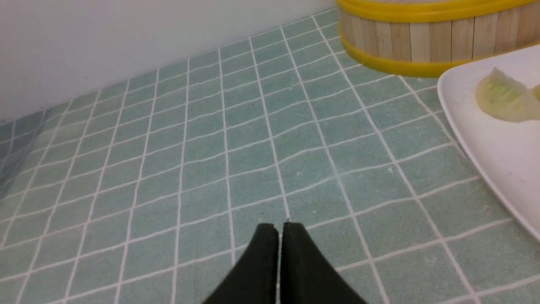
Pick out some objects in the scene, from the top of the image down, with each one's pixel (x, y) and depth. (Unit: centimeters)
- round wooden basket: [417, 38]; 35.1 cm
- pale green vegetable piece: [500, 96]; 29.2 cm
- white plate: [506, 155]; 27.5 cm

